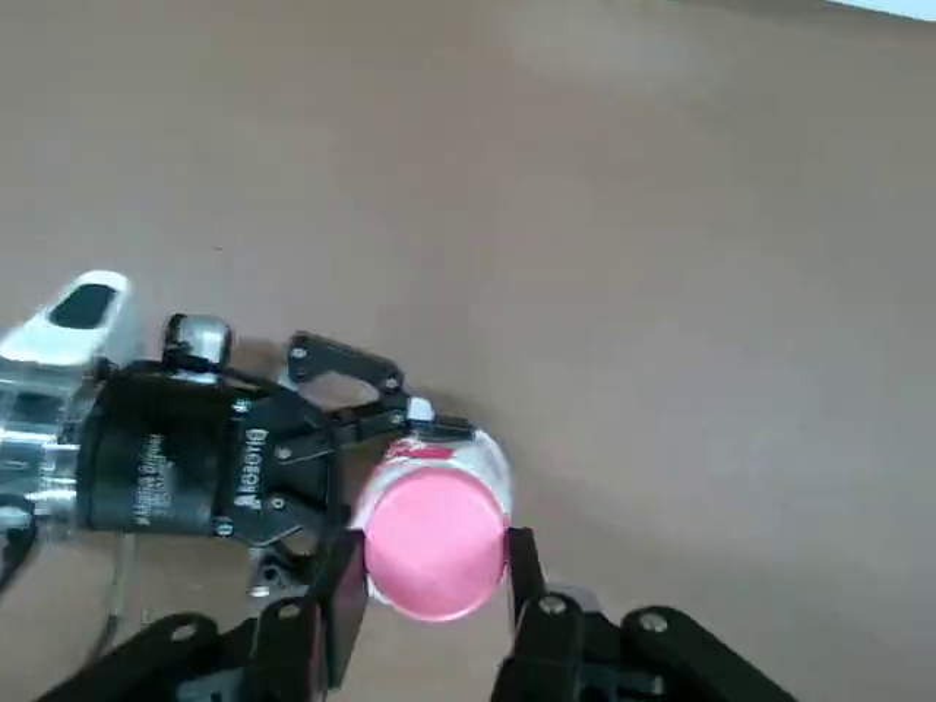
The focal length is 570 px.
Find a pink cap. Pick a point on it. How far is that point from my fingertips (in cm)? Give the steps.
Where the fingertips would meet: at (439, 552), depth ≈ 15.6 cm
Pink cap: at (436, 525), depth ≈ 14.2 cm
Forward = object depth - fingertip depth = 14.2 - 15.6 = -1.4 cm
Right of the fingertips ≈ 0.0 cm
Down from the fingertips ≈ -1.1 cm
Straight-line distance = √(forward² + right² + down²) = √((-1.4)² + 0.0² + (-1.1)²) = 1.8 cm
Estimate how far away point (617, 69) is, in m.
0.41
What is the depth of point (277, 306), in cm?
38.9
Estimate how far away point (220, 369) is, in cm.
26.1
